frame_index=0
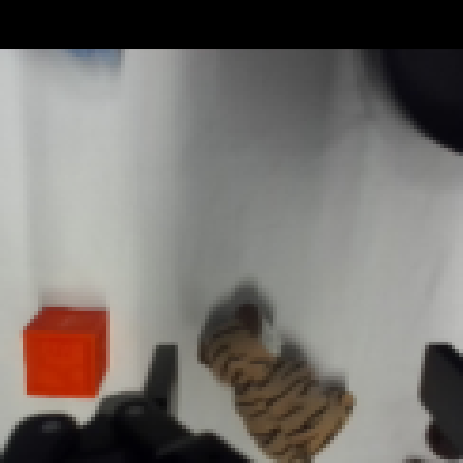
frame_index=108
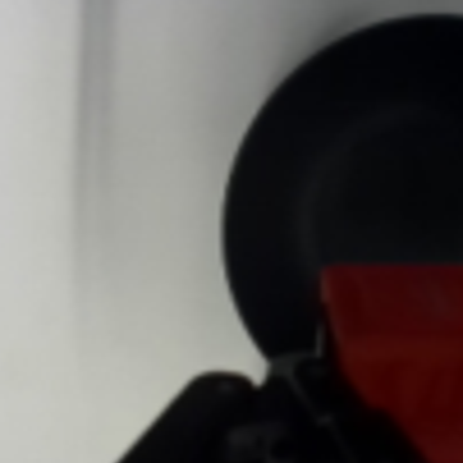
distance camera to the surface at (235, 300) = 23.1 centimeters
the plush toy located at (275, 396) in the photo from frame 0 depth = 33.8 centimeters
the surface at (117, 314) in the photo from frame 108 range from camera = 30.7 centimeters
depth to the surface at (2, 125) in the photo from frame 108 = 30.7 centimeters
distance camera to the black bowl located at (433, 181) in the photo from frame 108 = 26.9 centimeters
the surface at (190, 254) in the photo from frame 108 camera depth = 29.8 centimeters
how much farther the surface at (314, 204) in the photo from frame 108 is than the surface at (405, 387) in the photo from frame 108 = 16.8 centimeters
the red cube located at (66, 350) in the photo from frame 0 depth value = 33.4 centimeters
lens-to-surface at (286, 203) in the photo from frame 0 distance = 37.8 centimeters
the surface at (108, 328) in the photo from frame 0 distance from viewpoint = 38.7 centimeters
